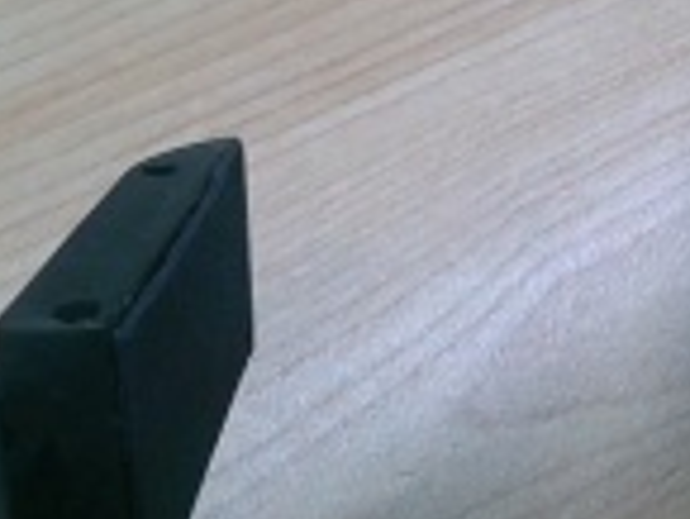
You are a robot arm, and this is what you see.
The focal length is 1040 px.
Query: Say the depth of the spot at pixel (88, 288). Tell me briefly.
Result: The camera is separated from the spot at pixel (88, 288) by 3.0 in.
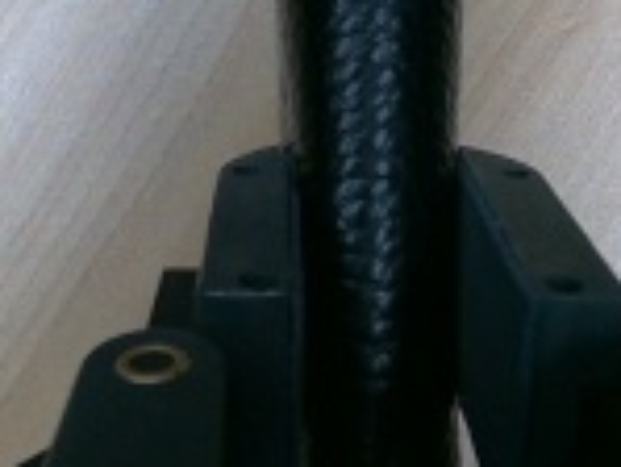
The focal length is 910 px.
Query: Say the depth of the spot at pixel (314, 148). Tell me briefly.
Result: The camera is separated from the spot at pixel (314, 148) by 3.9 in.
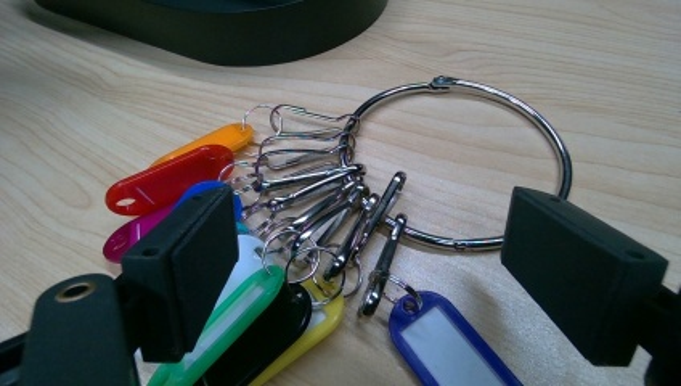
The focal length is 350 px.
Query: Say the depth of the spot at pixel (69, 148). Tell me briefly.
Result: The camera is separated from the spot at pixel (69, 148) by 6.4 in.
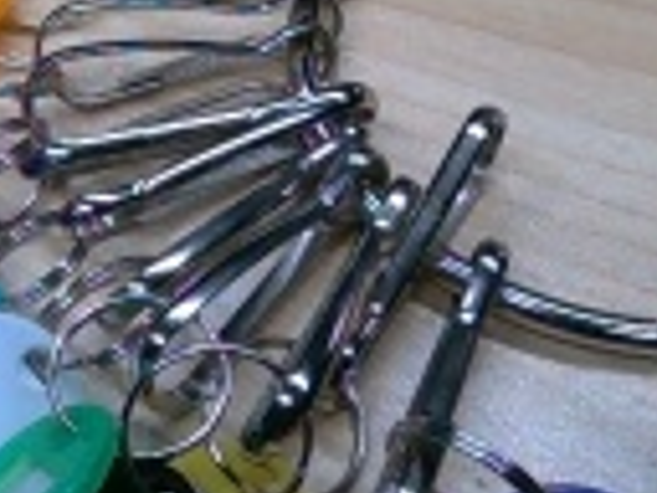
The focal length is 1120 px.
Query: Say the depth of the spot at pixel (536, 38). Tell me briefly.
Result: The camera is separated from the spot at pixel (536, 38) by 5.8 in.
